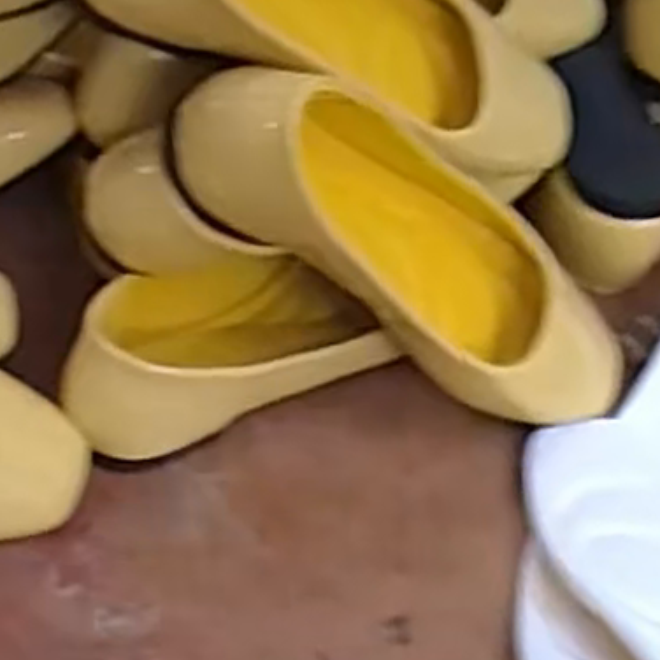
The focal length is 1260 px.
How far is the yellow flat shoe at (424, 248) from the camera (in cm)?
52.0
